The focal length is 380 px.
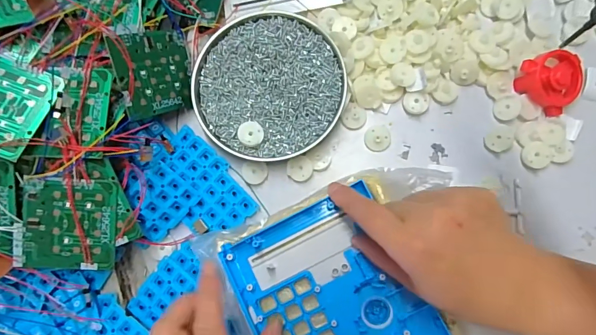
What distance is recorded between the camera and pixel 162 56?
335mm

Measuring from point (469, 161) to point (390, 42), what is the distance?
0.128 metres

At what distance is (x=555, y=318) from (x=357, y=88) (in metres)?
0.227

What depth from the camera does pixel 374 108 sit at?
1.143ft

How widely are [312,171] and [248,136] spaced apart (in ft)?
0.216

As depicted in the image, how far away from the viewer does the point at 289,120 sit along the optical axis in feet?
1.160

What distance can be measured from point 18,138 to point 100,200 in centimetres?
7.0

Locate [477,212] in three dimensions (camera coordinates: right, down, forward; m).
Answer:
(0.116, 0.029, 0.245)

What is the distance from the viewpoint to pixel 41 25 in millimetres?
308

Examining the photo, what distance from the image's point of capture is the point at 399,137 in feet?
1.147

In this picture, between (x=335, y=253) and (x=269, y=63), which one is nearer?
(x=335, y=253)

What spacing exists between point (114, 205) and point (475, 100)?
323 millimetres

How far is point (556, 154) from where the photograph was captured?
330mm

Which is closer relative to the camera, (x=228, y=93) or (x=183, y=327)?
(x=183, y=327)

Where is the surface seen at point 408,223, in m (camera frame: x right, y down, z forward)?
(0.072, 0.037, 0.249)

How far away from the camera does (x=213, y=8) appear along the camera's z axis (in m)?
0.359

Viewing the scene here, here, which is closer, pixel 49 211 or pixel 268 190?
pixel 49 211

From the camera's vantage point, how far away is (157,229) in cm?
34.3

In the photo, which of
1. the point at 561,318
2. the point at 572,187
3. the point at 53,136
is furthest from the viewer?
the point at 572,187

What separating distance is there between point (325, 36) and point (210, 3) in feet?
0.372

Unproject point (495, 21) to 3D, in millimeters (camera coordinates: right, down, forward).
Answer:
(182, -134, 351)

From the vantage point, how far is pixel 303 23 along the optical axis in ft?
1.141

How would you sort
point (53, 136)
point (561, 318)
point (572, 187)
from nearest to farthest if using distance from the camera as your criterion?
point (561, 318)
point (53, 136)
point (572, 187)
